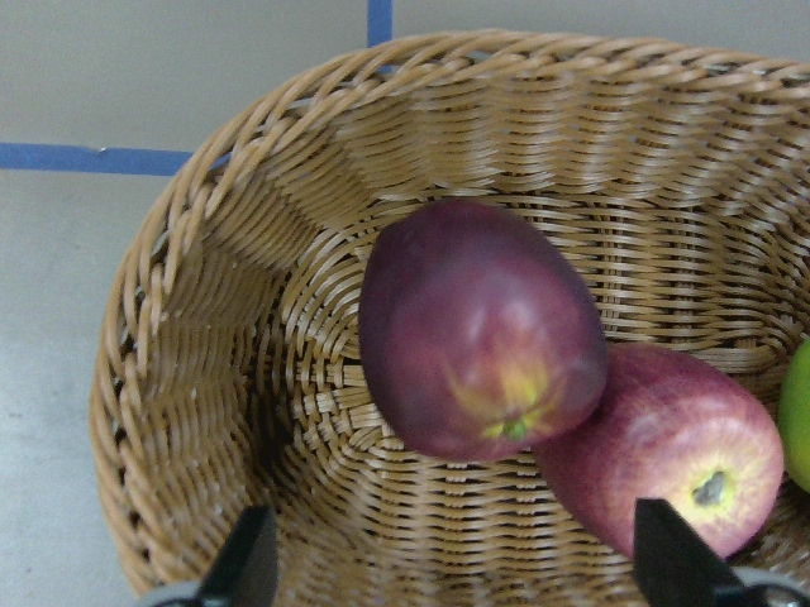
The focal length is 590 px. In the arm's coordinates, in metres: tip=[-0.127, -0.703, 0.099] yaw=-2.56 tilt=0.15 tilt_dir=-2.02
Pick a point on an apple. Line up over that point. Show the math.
Apple: at (676, 433)
Going straight down, the gripper lands at: (410, 434)
Error right in the picture ≈ 0.073 m
Error up in the picture ≈ 0.015 m
Picture right, in the arm's axes = (cos(yaw), sin(yaw)) = (cos(-2.56), sin(-2.56)) = (-0.836, -0.549)
Picture up, in the arm's axes = (-sin(yaw), cos(yaw)) = (0.549, -0.836)
Move = error right · picture right + error up · picture up = 0.073 · (-0.836, -0.549) + 0.015 · (0.549, -0.836) = (-0.053, -0.053) m
Goal = tip + move = (-0.127, -0.703) + (-0.053, -0.053) = (-0.180, -0.756) m
Distance to move = √((-0.053)² + (-0.053)²) = 0.075 m
Already lined up (within 0.02 m)? 0.075 ≥ 0.02, so no
